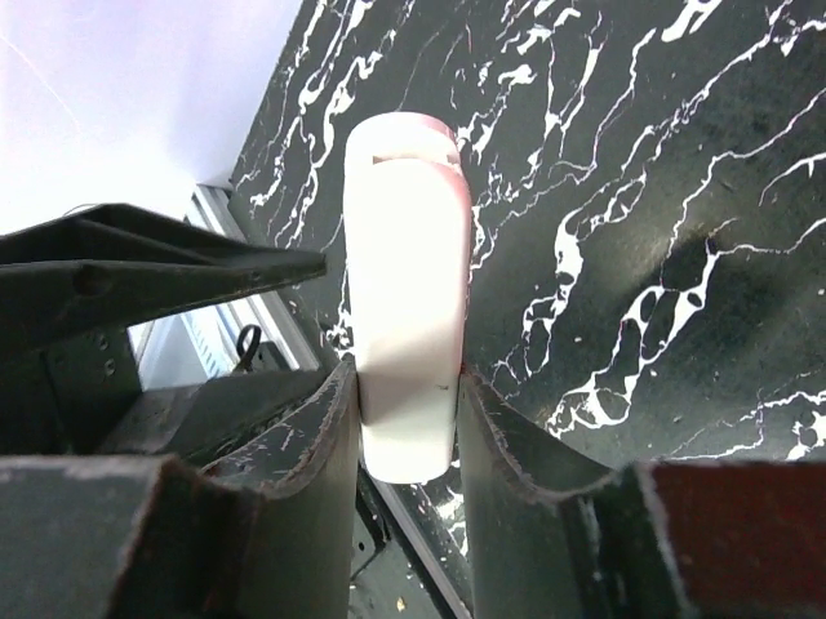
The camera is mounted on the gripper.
<question>Does the stapler at (403, 297) measure wider than 1 cm across? Return a boolean.</question>
<answer>true</answer>
<question>What is the length of the stapler at (403, 297) at its widest or tallest, whichever is longer? Tell me briefly.</question>
<answer>End to end, the stapler at (403, 297) spans about 10.3 cm.</answer>
